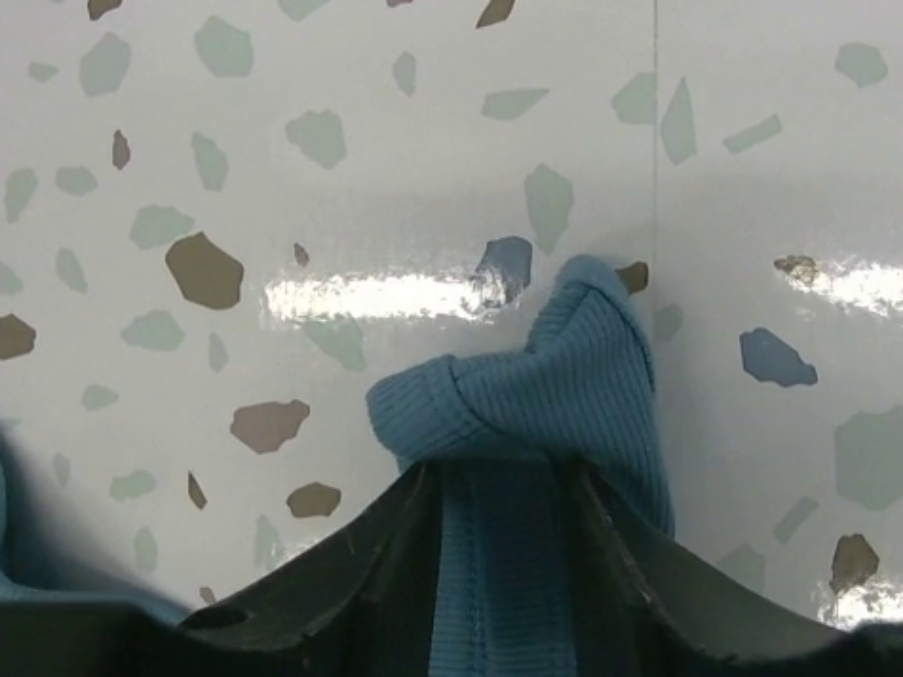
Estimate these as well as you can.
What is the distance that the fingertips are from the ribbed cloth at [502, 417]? ~20mm
